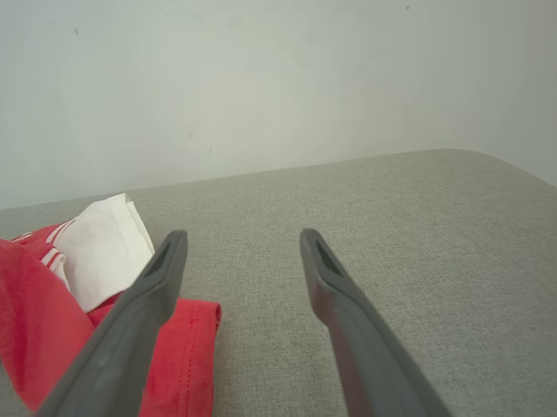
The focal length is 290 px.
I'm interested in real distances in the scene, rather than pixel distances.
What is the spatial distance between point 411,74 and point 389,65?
0.041 metres

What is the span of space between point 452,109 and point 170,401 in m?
0.607

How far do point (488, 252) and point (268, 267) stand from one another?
0.570 feet

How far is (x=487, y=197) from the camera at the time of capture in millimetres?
308

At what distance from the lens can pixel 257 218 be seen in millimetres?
292

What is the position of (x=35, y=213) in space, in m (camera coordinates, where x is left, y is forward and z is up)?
(0.336, 0.362, -0.005)

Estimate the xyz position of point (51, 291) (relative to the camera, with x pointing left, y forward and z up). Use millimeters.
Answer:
(148, 168, -53)

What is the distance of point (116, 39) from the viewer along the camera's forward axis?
17.88 inches

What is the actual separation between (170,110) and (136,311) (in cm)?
51.1

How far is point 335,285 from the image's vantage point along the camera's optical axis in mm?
80

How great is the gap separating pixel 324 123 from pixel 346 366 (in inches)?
20.12

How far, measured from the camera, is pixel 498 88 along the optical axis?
525mm

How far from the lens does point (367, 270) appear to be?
0.222 m

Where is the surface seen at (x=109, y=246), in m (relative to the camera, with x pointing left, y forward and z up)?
(0.131, 0.210, -0.029)

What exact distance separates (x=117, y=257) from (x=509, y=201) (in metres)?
0.367

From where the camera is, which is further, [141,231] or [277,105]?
[277,105]

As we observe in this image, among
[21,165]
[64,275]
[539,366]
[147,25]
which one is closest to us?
[539,366]

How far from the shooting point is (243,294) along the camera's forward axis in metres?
0.205

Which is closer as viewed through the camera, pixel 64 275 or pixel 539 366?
pixel 539 366

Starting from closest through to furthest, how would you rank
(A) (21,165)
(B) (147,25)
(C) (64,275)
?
(C) (64,275) < (B) (147,25) < (A) (21,165)

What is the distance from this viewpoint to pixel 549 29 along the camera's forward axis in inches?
18.61

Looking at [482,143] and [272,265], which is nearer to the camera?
[272,265]

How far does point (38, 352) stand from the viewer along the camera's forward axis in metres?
0.145
